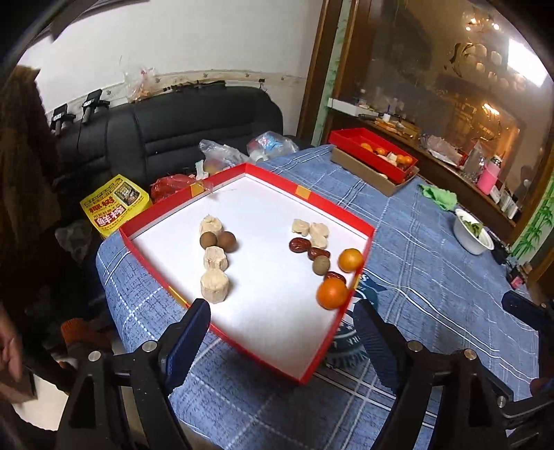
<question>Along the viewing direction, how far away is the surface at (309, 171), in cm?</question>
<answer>In camera coordinates, the surface at (309, 171) has a depth of 46.7 cm.</answer>
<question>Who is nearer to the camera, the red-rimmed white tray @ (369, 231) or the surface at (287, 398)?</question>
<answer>Between the red-rimmed white tray @ (369, 231) and the surface at (287, 398), the one more in the foreground is the surface at (287, 398).</answer>
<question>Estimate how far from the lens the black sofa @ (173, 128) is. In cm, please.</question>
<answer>The distance between the lens and the black sofa @ (173, 128) is 86.4 cm.</answer>
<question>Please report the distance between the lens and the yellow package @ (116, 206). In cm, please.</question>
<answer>From the viewpoint of this photo, the yellow package @ (116, 206) is 59.5 cm away.</answer>
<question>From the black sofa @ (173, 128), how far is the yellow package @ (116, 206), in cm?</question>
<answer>The 3D distance between the black sofa @ (173, 128) and the yellow package @ (116, 206) comes to 52.8 cm.</answer>
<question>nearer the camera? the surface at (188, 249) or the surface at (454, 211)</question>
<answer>For the surface at (188, 249) versus the surface at (454, 211), closer to the camera is the surface at (188, 249).</answer>
